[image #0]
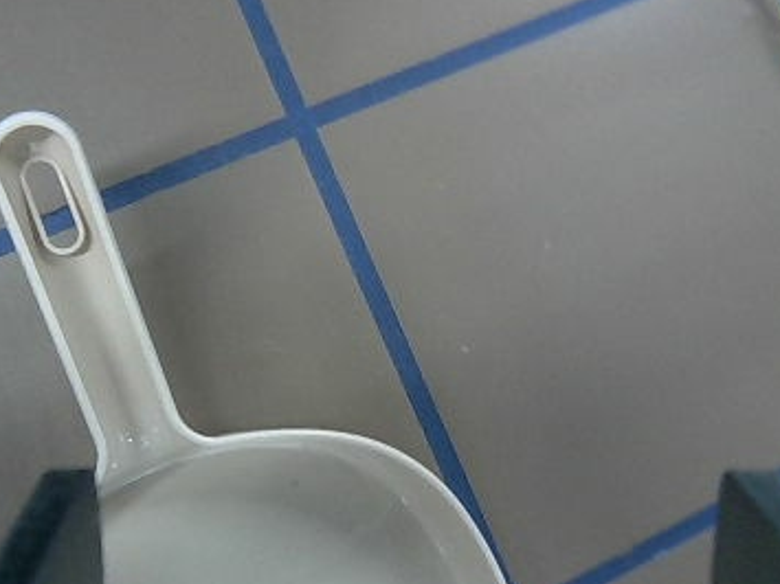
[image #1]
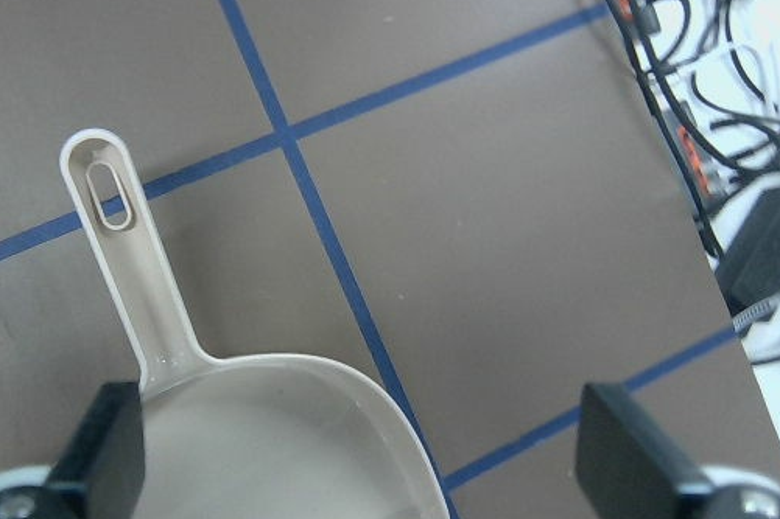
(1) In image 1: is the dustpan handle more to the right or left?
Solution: left
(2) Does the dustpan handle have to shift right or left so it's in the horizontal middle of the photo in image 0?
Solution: right
